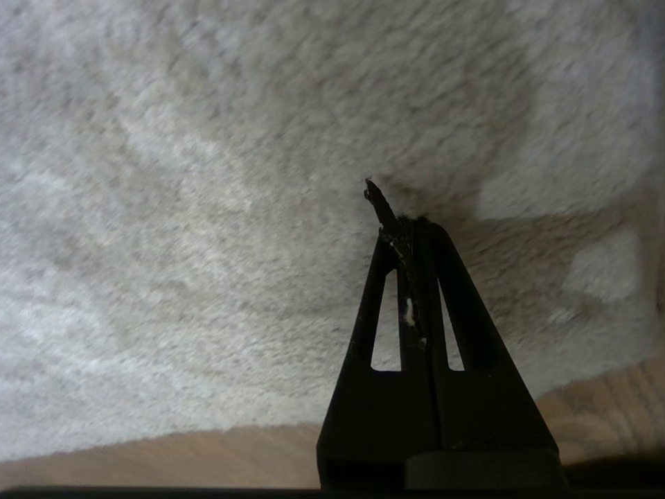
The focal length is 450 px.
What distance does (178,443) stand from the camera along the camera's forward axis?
1.083 ft

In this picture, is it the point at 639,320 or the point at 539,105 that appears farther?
the point at 639,320

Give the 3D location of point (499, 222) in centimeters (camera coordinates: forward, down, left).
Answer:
(12.8, -0.8, -4.9)

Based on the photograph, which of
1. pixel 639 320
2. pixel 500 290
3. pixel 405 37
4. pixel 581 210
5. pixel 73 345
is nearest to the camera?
pixel 405 37

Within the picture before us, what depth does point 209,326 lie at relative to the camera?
0.181m

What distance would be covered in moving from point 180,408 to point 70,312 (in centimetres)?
8.8

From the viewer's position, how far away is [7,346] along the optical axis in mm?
212

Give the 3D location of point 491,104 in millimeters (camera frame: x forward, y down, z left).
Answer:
(101, -34, -37)

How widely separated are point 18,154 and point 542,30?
0.132 meters

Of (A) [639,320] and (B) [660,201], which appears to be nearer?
(B) [660,201]

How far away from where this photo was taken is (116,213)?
0.454 ft

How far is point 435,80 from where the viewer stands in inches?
3.84

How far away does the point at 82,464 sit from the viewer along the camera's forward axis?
38.5 cm

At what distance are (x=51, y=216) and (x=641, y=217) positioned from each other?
184mm

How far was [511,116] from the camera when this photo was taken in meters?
0.103

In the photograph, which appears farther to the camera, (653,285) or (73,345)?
(73,345)

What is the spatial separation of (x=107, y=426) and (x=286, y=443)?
0.112 metres

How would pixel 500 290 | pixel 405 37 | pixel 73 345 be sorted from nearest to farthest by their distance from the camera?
pixel 405 37 → pixel 500 290 → pixel 73 345

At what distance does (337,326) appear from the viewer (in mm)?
169

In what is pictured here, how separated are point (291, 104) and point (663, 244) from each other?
136 mm

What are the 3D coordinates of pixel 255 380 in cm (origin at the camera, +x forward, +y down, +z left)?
(20.9, 6.0, 3.5)

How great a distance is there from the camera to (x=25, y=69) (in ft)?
0.350

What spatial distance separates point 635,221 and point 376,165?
89mm
